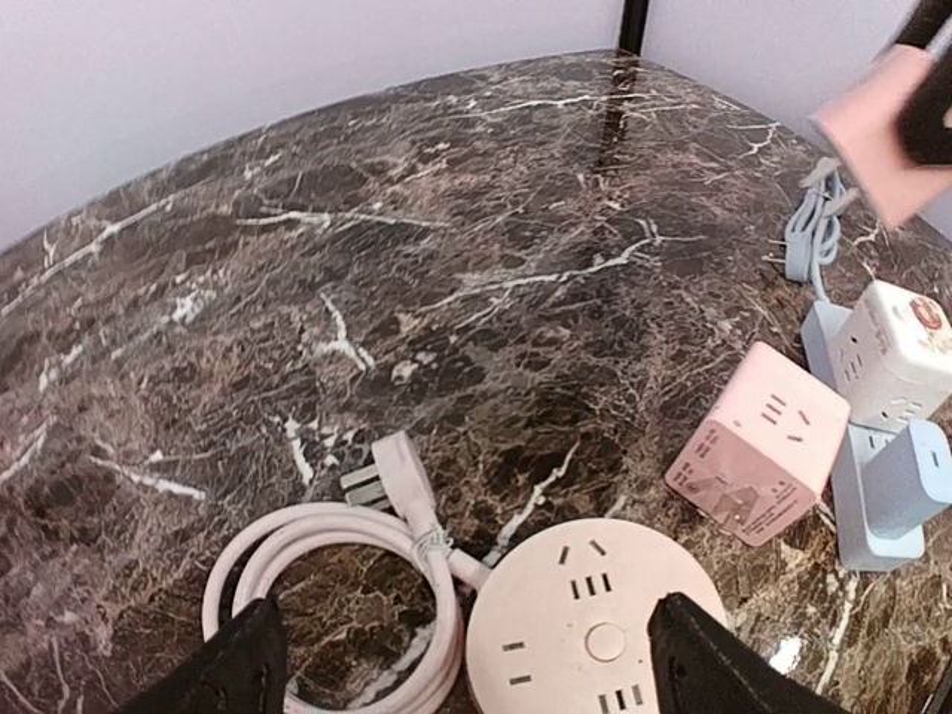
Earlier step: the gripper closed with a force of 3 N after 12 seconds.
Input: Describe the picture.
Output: Several power sockets and strips in pale colours sit on a dark brown marbled table, with dark gripper fingers at the bottom edge.
Input: Is the round socket at (595, 632) sitting left or right of the fingertips?
Output: Right
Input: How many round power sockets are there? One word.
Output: One
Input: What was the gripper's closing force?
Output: The gripper closed with a force of 3 N.
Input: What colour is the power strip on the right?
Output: The power strip on the right is light blue.
